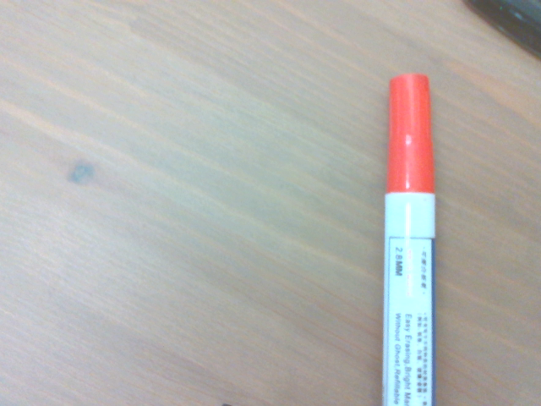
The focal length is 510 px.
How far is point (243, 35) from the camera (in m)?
0.183
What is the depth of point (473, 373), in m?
0.180
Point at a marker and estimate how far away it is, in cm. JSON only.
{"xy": [410, 200], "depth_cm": 16.8}
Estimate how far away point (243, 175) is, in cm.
18.2
